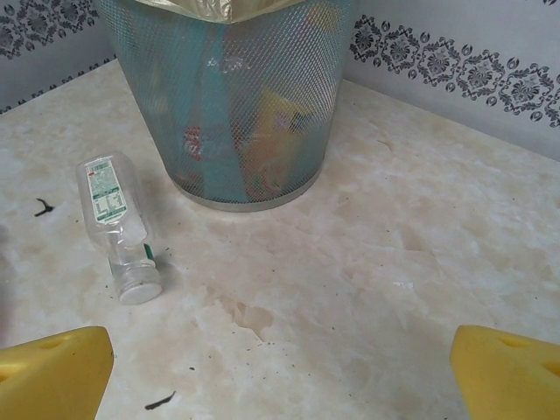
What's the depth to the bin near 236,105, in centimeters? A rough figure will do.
28 cm from the camera.
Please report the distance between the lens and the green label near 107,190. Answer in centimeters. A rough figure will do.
Close to 35 cm.
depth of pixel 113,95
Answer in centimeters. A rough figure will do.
I'd estimate 56 cm.
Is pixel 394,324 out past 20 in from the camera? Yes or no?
no
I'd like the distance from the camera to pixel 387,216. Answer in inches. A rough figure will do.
The camera is 16 in from pixel 387,216.
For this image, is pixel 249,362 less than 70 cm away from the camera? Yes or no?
yes
